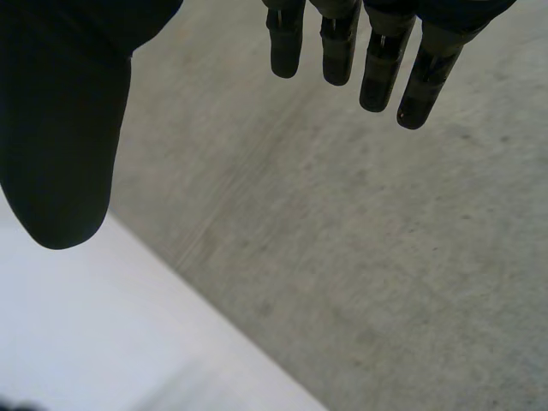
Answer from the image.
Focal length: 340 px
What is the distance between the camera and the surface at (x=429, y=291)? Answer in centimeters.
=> 61.4 centimeters
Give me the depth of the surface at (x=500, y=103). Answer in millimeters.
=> 602 millimeters
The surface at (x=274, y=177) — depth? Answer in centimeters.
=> 69.9 centimeters
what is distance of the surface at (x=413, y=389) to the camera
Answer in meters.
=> 0.611 meters
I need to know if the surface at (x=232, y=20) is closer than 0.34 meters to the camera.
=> Nope
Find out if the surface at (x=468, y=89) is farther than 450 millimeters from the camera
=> Yep
